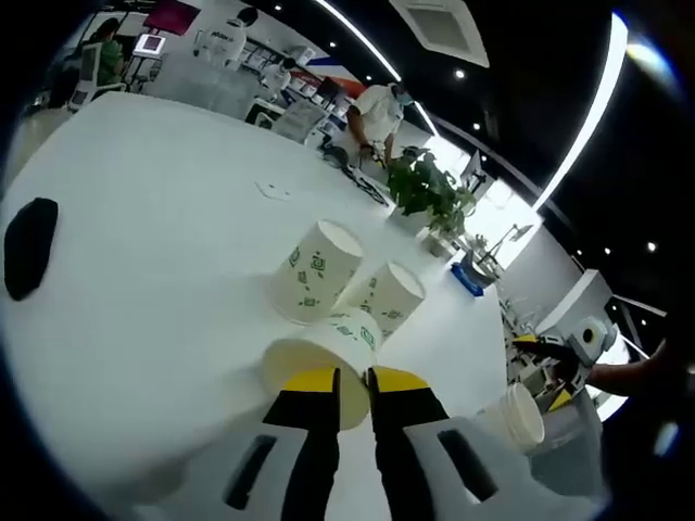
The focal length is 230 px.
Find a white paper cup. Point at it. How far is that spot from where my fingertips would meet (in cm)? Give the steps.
Where the fingertips would meet: pixel (347, 348), depth ~ 12.4 cm
White paper cup: pixel (389, 295), depth ~ 20.4 cm
Ahead = object depth - fingertip depth = 20.4 - 12.4 = 8.0 cm
Right of the fingertips ~ 3.6 cm
Down from the fingertips ~ -1.8 cm
Distance = sqrt(ahead**2 + right**2 + down**2) = sqrt(8.0**2 + 3.6**2 + (-1.8)**2) = 9.0 cm
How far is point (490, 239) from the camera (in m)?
4.903
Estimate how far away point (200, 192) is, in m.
0.253
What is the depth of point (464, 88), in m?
2.880
